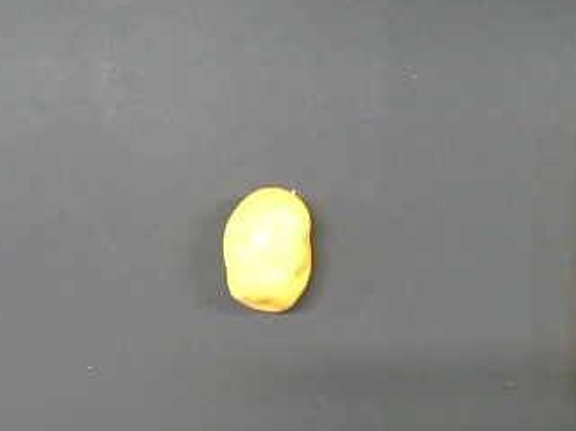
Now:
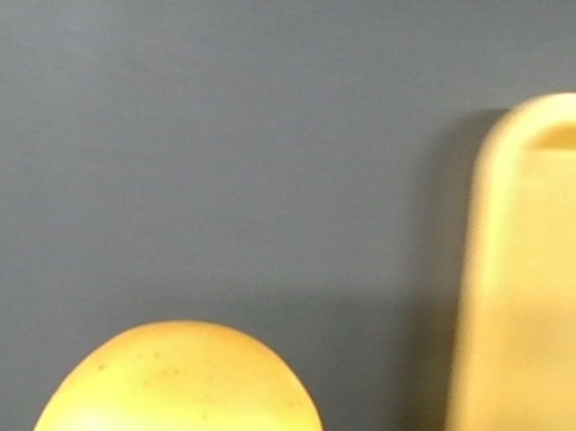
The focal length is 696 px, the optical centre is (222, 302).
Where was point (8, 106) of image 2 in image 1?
[329, 124]
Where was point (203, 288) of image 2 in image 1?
[451, 227]
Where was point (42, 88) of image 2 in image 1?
[350, 112]
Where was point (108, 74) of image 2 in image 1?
[389, 100]
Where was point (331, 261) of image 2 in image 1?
[533, 204]
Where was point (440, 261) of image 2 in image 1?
out of view
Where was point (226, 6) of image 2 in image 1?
[460, 52]
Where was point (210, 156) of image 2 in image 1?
[453, 144]
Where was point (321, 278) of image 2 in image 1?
[527, 215]
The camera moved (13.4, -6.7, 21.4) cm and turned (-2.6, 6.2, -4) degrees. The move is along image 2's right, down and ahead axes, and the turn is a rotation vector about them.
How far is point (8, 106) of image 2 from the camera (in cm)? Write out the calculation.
In image 1: (329, 124)
Lens distortion: small
Without the rotation = (329, 124) rotated by (2.6, -6.2, 4) degrees = (267, 98)
Disparity in x = 267 - 8 = 259 px
Pixels from centre = 267 - 222 = 45 px
Depth = (focal length × move right - pixels from centre × move ahead) / disparity = (696 × 13.4 - 45 × 21.4) / 259 = (9326.4 - 963) / 259 = 8363.4 / 259 = 32.3 cm
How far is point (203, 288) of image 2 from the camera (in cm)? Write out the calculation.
In image 1: (451, 227)
Lens distortion: small
Without the rotation = (451, 227) rotated by (2.6, -6.2, 4) degrees = (377, 211)
Disparity in x = 377 - 203 = 174 px
Pixels from centre = 377 - 222 = 155 px
Depth = (focal length × move right - pixels from centre × move ahead) / disparity = (696 × 13.4 - 155 × 21.4) / 174 = (9326.4 - 3317) / 174 = 6009.4 / 174 = 34.5 cm
